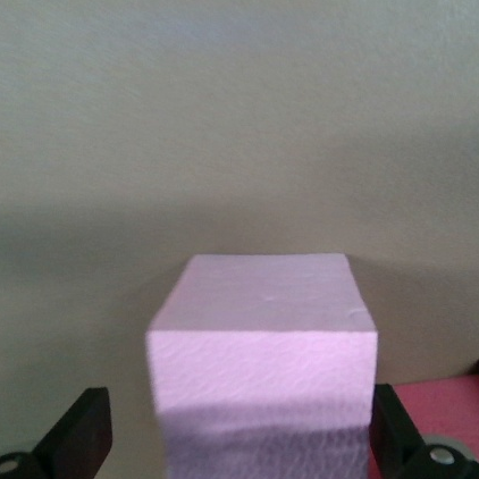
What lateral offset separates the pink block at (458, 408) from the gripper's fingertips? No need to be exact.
8 centimeters right
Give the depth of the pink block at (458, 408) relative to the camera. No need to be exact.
17 centimeters
